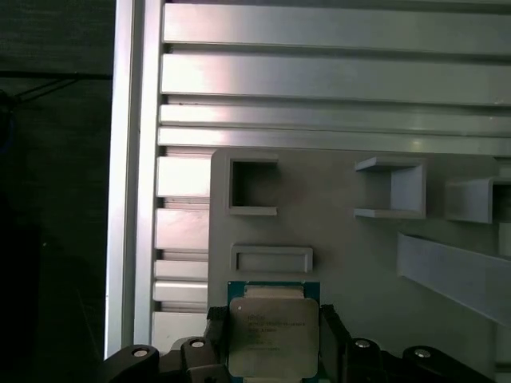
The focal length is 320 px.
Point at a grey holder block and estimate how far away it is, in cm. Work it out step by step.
Pixel: (481, 199)
Edges: (478, 179), (478, 222)
Apparent size = 222 - 179 = 43 px
Physical size ≈ 2.8 cm
Distance = focal length × physical size / apparent size = 320 × 2.8 / 43 = 20.8 cm
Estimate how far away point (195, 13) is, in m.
0.244
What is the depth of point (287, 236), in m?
0.236
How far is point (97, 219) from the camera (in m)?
1.095
